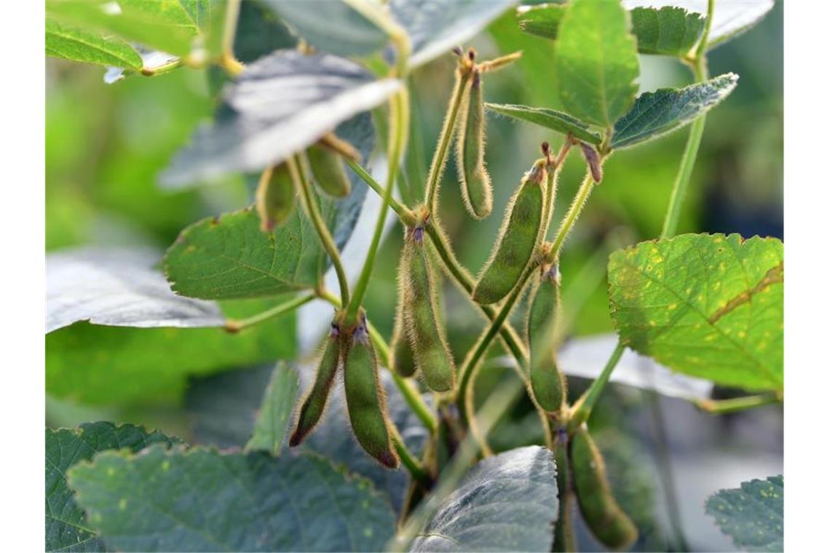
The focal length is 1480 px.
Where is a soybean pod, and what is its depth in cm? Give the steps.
Location: (424, 313)
Endpoints: (408, 229), (439, 390)
Size in pixels = sqrt((439 - 408)**2 + (390 - 229)**2) = 164 px
Actual size ~ 4.9 cm
Depth = focal length * actual size / size in pixels = 1480 * 4.9 / 164 = 44.2 cm
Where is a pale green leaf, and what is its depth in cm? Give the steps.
Location: (705, 306)
Endpoints: (609, 268), (783, 337)
Size in pixels = sqrt((783 - 609)**2 + (337 - 268)**2) = 187 px
Actual size ~ 6.0 cm
Depth = focal length * actual size / size in pixels = 1480 * 6.0 / 187 = 47.5 cm
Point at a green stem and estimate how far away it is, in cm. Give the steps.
Location: (392, 170)
Endpoints: (354, 319), (406, 90)
Size in pixels = sqrt((406 - 354)**2 + (319 - 90)**2) = 235 px
Actual size ~ 6.0 cm
Depth = focal length * actual size / size in pixels = 1480 * 6.0 / 235 = 37.8 cm
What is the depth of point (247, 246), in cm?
45.2
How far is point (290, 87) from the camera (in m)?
0.362
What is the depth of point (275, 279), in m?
0.472
